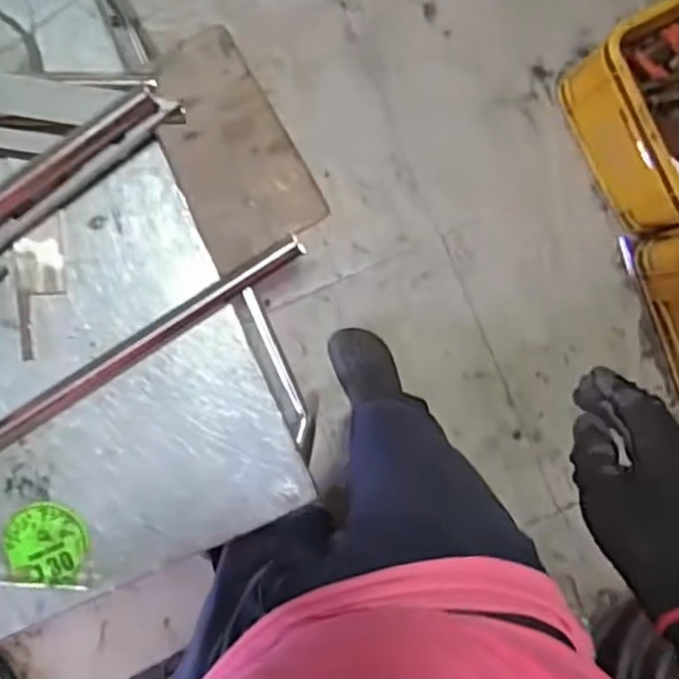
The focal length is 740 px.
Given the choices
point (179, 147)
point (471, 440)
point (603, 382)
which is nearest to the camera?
point (603, 382)

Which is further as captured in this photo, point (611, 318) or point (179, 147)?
point (611, 318)

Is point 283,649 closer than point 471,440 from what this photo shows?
Yes

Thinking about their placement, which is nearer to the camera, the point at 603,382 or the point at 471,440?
the point at 603,382

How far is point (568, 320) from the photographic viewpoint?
1.531m

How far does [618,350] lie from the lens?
1516 mm

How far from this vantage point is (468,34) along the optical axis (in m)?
1.487

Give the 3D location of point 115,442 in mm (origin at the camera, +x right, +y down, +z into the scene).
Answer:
(-177, 81, 576)

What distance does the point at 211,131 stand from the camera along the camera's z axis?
3.229 ft

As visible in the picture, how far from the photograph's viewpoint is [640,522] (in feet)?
1.685

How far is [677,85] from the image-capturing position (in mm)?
1426

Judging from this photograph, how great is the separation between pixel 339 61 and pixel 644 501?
1.193m

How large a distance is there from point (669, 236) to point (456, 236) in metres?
0.418

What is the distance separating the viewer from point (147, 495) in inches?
22.85

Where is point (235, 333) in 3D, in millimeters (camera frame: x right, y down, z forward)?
(-81, -4, 575)

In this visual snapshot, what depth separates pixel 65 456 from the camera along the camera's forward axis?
1.879 ft

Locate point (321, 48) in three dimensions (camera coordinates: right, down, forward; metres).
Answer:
(-0.037, -0.579, 1.477)

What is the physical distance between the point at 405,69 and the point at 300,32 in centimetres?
22.4

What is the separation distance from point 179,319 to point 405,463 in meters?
0.381

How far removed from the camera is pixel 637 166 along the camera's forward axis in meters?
1.428

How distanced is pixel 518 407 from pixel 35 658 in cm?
109.3

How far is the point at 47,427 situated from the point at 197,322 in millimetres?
142

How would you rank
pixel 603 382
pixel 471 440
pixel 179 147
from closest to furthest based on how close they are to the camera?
pixel 603 382 < pixel 179 147 < pixel 471 440
